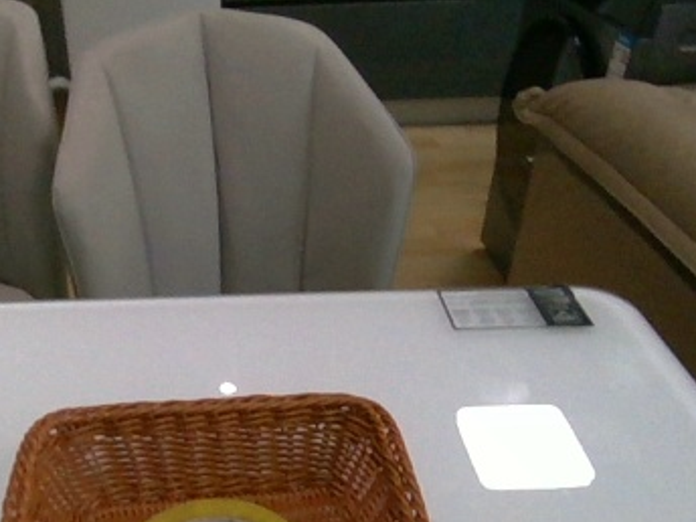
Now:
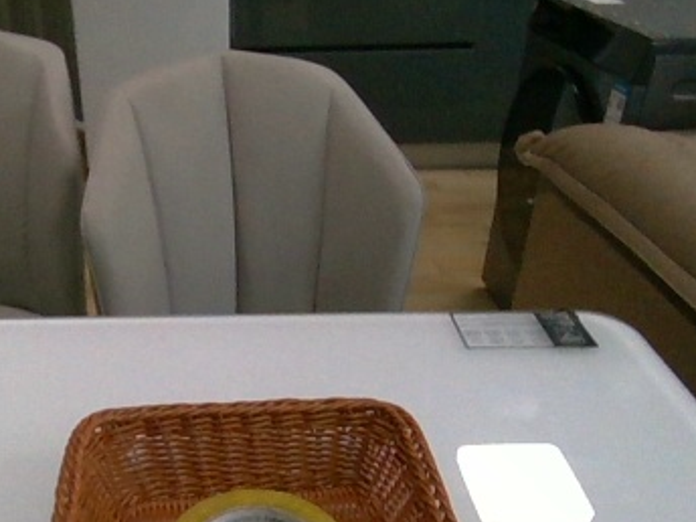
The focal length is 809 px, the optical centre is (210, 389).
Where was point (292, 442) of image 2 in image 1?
[261, 441]
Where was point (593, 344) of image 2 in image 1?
[589, 324]
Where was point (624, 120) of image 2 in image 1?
[627, 74]
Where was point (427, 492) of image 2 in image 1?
[403, 500]
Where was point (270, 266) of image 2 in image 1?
[255, 238]
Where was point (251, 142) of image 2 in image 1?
[233, 107]
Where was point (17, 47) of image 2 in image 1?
out of view
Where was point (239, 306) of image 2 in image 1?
[223, 281]
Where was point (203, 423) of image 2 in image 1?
[166, 423]
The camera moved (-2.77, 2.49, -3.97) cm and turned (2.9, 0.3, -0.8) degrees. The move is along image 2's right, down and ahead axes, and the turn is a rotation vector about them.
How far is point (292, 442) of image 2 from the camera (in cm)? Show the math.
Same point in image 1: (261, 441)
Lens distortion: small
With the camera's turn undone = (261, 441) rotated by (-2.9, -0.3, 0.8) degrees = (256, 483)
Shift in y = 483 - 442 = 41 px
Pixels from centre = 483 - 389 = 94 px
Depth = (focal length * move down - pixels from centre * move ahead) / shift = (809 * 2.49 - 94 * (-3.97)) / 41 = (2014.41 - (-373.18)) / 41 = 2387.59 / 41 = 58.2 cm
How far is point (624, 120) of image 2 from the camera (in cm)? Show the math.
Same point in image 1: (627, 74)
Lens distortion: small
With the camera's turn undone = (627, 74) rotated by (-2.9, -0.3, 0.8) degrees = (618, 127)
Shift in y = 127 - 120 = 7 px, too small to triangulate
Estimated depth ≈ 159.5 cm
